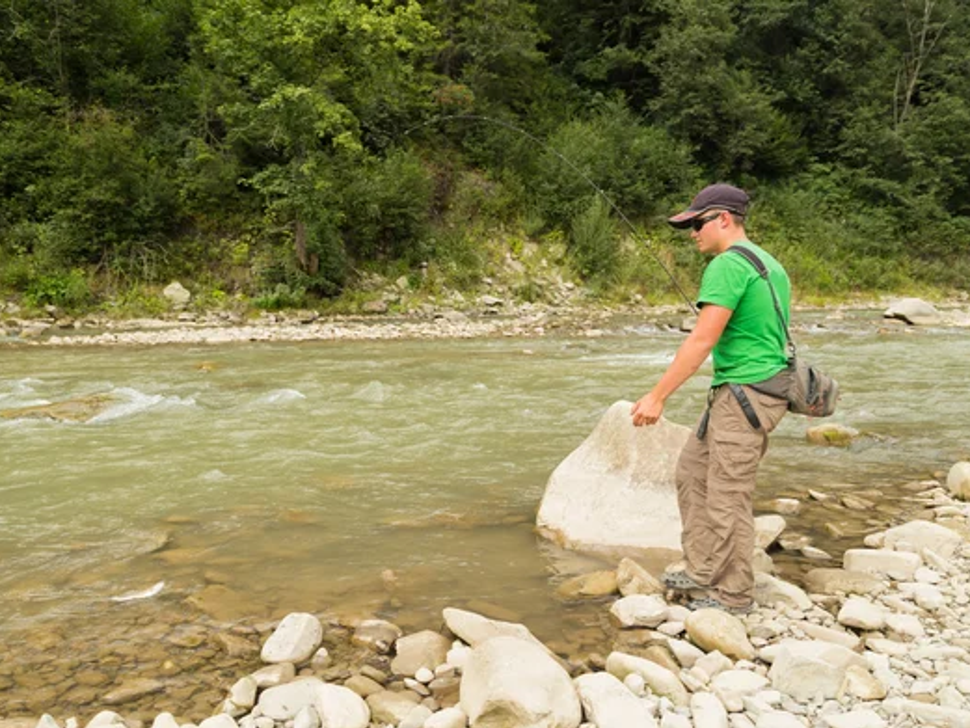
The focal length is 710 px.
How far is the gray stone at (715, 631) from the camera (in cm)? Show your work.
Edges: (684, 627), (753, 647)
Real span: about 29.3 cm
Apparent span = sqrt((753 - 684)^2 + (647 - 627)^2) = 72 px
Depth = focal length * real span / apparent span = 710 * 29.3 / 72 = 288.9 cm
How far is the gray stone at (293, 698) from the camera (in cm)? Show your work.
Edges: (255, 707), (319, 687)
Real span: about 23.7 cm
Apparent span = sqrt((319 - 255)^2 + (707 - 687)^2) = 67 px
Depth = focal length * real span / apparent span = 710 * 23.7 / 67 = 251.1 cm
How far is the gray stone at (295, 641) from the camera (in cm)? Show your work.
Edges: (265, 640), (323, 640)
Real span: about 23.6 cm
Apparent span = 323 - 265 = 58 px
Depth = focal length * real span / apparent span = 710 * 23.6 / 58 = 288.9 cm
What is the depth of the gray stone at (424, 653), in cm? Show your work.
Edges: (390, 663), (451, 643)
Real span: about 25.6 cm
Apparent span = sqrt((451 - 390)^2 + (663 - 643)^2) = 64 px
Depth = focal length * real span / apparent span = 710 * 25.6 / 64 = 284.0 cm
